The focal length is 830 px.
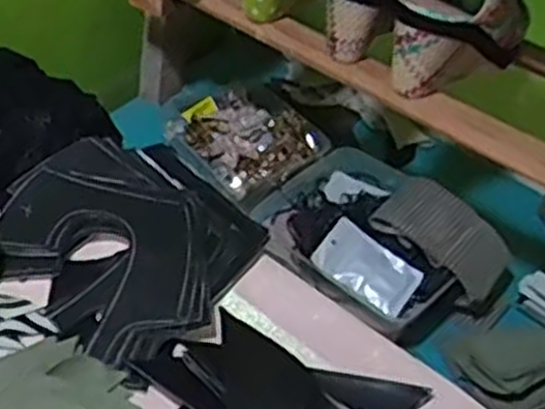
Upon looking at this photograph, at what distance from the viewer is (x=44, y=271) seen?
72.0cm

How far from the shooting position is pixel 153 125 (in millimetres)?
1136

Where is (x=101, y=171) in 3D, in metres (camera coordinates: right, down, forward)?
(-0.162, -0.031, 0.780)

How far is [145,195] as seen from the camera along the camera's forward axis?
30.05 inches

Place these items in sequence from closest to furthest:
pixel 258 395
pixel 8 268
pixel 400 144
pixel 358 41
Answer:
pixel 258 395
pixel 8 268
pixel 358 41
pixel 400 144

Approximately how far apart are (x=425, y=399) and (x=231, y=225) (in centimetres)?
21.2

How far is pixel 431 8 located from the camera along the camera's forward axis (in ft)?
2.455

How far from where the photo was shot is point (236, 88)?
108.7 cm

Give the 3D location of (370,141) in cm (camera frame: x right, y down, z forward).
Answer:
(12.7, -8.6, 115.7)

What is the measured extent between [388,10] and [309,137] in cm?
26.8

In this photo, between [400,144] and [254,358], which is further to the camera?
[400,144]

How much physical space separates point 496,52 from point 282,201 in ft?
0.915

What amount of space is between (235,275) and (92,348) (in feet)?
0.471

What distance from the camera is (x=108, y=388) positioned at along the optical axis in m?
0.647

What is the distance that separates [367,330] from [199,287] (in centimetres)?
14.4

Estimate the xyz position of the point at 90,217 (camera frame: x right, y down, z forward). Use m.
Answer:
(-0.165, 0.013, 0.745)

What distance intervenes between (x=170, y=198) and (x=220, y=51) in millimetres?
385

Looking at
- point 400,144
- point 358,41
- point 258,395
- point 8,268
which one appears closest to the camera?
point 258,395

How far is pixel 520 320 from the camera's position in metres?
0.952

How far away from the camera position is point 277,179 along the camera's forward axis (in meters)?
0.993

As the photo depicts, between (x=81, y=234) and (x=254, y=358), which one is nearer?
(x=254, y=358)

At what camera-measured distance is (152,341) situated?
26.83 inches

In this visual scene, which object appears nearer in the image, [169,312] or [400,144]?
[169,312]
